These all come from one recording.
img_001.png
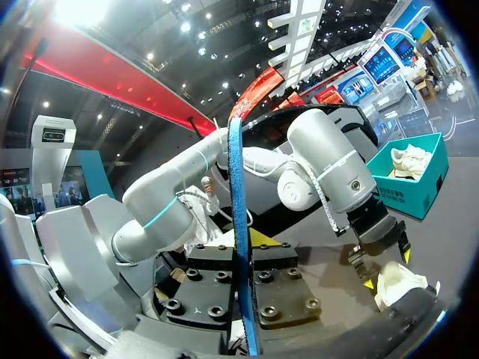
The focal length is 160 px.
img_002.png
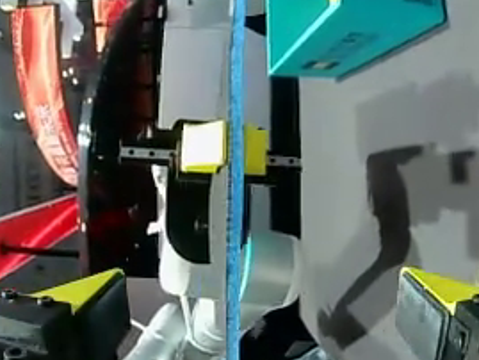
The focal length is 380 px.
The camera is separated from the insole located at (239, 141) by 0.17 metres.
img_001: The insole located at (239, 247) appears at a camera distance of 0.08 metres.
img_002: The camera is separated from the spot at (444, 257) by 0.40 metres.
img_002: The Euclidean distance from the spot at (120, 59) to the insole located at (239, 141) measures 2.66 metres.
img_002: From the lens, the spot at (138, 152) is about 0.26 metres away.
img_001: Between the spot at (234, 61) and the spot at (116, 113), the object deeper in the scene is the spot at (234, 61).
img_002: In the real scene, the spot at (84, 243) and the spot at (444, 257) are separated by 2.71 metres, point to point.
